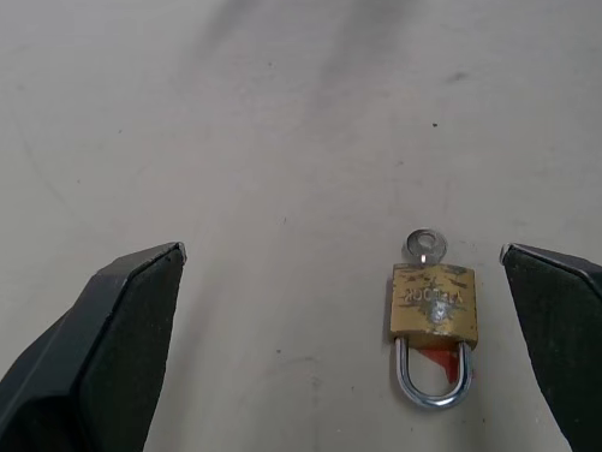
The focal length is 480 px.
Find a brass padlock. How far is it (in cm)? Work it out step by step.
Position in the image: (434, 295)
Opposite edges: (391, 319), (476, 319)
Apparent size = 476 - 391 = 85 px
True size: about 2.2 cm
Depth = focal length * true size / apparent size = 480 * 2.2 / 85 = 12.4 cm
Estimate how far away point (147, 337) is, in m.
0.081
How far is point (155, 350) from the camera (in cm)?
8.6
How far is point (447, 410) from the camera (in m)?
0.118
